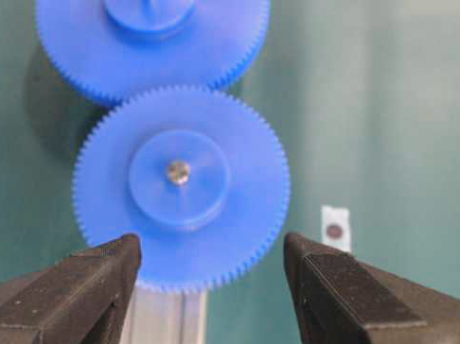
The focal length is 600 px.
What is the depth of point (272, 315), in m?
0.366
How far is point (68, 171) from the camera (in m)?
0.405
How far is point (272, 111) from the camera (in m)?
0.418
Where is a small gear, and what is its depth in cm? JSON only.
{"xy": [183, 169], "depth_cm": 32.0}
